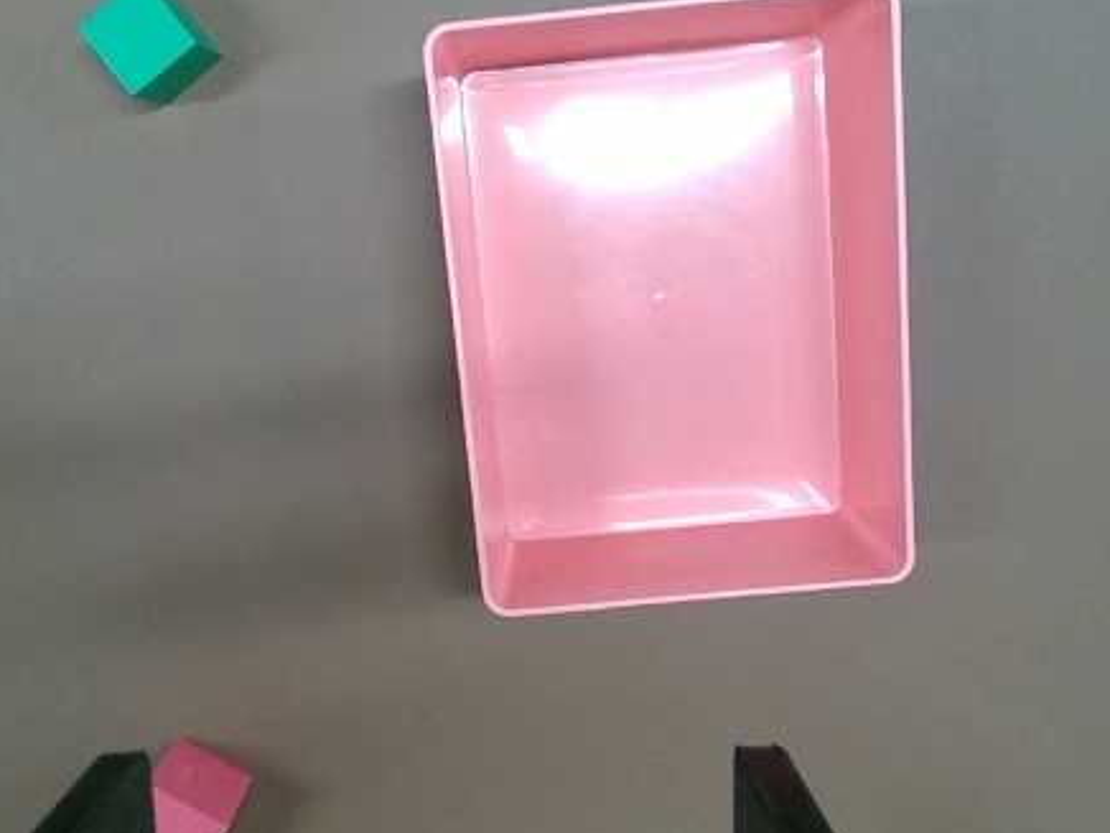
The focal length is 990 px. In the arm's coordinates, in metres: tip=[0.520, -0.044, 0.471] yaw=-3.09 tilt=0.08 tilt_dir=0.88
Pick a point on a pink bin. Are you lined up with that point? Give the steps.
Pink bin: pixel (681, 579)
Where the gripper would land: (527, 365)
Error right in the picture ≈ 0.090 m
Error up in the picture ≈ -0.118 m
Picture right, in the arm's axes = (cos(yaw), sin(yaw)) = (cos(-3.09), sin(-3.09)) = (-0.999, -0.052)
Picture up, in the arm's axes = (-sin(yaw), cos(yaw)) = (0.052, -0.999)
Move = error right × picture right + error up × picture up = 0.090 × (-0.999, -0.052) + (-0.118) × (0.052, -0.999) = (-0.096, 0.113) m
New position = tip + move = (0.520, -0.044) + (-0.096, 0.113) = (0.424, 0.069) m
Distance to move = √((-0.096)² + 0.113²) = 0.148 m
Lined up (within 0.02 m)? 0.148 ≥ 0.02, so no
